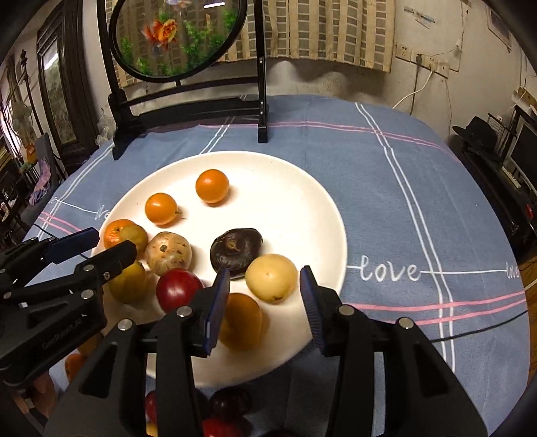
If the camera were focused on the round fruit @ x=211, y=184, would switching to the red tomato @ x=178, y=285 mean focusing farther away? No
Suppose a sound pulse were emitted from the camera. Which would it hit later, the red tomato @ x=178, y=285 or the round fruit @ x=211, y=184? The round fruit
If we cropped this photo down to only its right half, would the orange @ x=110, y=238 still be in it? No
